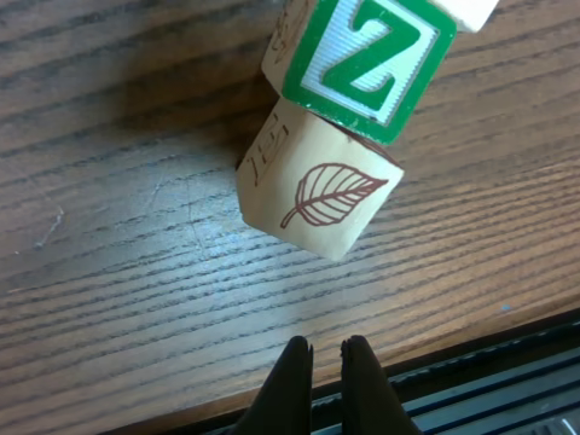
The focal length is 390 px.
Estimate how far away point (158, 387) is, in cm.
15.3
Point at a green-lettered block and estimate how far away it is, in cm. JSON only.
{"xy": [358, 50], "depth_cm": 8.0}
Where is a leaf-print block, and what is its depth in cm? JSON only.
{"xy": [319, 177], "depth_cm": 9.2}
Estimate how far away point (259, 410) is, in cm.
6.2
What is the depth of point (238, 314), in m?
0.14
